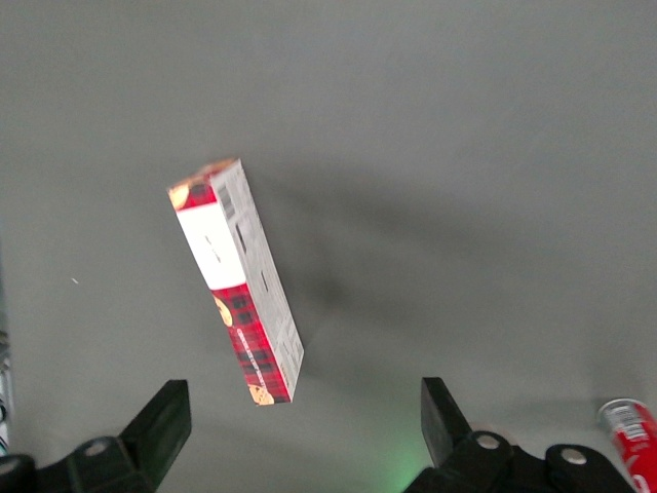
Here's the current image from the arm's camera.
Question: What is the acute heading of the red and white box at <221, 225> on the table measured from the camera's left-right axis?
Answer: 75 degrees

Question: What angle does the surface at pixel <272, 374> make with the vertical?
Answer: 88 degrees

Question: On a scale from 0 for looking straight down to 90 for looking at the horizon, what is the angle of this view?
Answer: 25 degrees

